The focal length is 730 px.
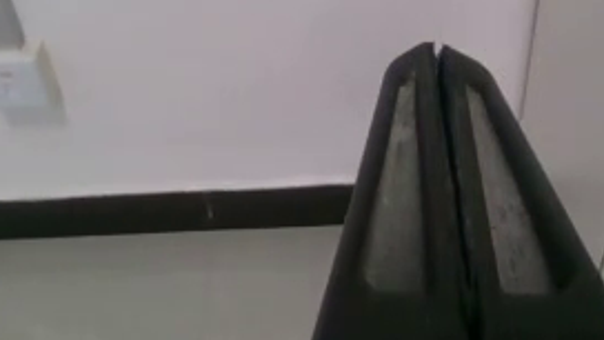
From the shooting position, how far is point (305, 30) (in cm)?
77.5

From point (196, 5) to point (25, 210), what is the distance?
0.36m

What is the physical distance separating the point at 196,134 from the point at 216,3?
0.18m

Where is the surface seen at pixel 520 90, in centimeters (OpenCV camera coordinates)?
(25.5, -9.3, 81.6)

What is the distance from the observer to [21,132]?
2.840ft

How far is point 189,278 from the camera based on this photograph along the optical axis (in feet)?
3.05

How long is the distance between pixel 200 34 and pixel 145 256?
1.055ft

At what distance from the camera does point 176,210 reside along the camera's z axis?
0.93m

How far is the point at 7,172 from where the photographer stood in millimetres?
907

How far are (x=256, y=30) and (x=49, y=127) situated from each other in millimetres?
275

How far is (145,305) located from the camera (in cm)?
91.2

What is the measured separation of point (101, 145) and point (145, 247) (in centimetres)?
15.6

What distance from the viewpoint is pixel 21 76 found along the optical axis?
0.79 meters

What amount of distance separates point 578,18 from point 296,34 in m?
0.30

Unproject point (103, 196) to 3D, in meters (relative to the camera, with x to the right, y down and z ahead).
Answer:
(-0.243, 0.030, 0.927)

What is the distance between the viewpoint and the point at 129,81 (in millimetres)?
819

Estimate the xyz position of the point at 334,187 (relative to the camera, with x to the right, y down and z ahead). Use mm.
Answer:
(42, 21, 915)

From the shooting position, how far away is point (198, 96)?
32.80 inches
